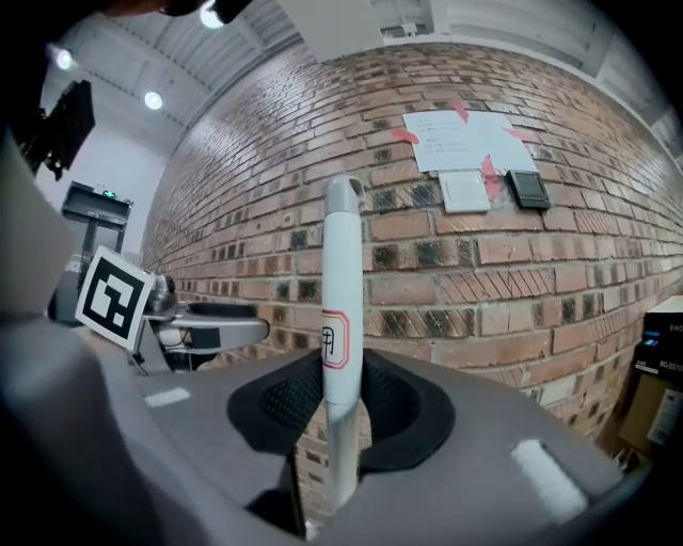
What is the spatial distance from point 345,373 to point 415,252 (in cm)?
24.5

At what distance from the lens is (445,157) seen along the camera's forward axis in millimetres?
265

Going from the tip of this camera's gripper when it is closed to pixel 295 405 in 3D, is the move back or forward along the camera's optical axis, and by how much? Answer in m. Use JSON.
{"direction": "back", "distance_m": 0.035}

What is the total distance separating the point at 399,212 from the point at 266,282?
0.353 m

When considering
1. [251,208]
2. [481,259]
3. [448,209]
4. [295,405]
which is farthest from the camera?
[251,208]

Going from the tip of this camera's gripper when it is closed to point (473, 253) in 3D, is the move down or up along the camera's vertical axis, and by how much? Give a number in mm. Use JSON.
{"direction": "up", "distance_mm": 85}

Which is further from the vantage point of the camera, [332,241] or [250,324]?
[250,324]

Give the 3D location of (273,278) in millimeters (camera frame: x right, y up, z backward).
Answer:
(-174, -18, -384)

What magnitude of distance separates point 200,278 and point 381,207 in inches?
29.06

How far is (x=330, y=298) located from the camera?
0.095 m

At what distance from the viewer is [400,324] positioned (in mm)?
269

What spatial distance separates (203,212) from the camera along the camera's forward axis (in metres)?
0.622

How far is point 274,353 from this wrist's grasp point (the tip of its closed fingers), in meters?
0.336

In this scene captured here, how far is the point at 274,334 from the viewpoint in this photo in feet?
1.197

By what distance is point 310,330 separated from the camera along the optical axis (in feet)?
1.087

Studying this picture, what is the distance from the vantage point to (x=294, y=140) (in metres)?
0.436

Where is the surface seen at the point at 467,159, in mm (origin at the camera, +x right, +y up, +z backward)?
(261, 236, -247)

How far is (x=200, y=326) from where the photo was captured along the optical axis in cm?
10.7

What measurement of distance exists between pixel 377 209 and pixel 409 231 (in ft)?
0.260

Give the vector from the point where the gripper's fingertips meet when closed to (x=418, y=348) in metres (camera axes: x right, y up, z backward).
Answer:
(0.139, -0.081, -0.146)

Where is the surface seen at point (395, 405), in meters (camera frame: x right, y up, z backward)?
(0.027, -0.069, -0.066)

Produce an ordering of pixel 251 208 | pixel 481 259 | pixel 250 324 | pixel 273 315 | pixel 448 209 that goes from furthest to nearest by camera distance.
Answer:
pixel 251 208 → pixel 273 315 → pixel 448 209 → pixel 481 259 → pixel 250 324

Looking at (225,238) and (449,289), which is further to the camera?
(225,238)

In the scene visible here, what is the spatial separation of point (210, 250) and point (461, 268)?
2.592ft

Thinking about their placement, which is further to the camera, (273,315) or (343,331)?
(273,315)

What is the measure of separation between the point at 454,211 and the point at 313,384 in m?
0.330

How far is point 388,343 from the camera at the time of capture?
0.272 metres
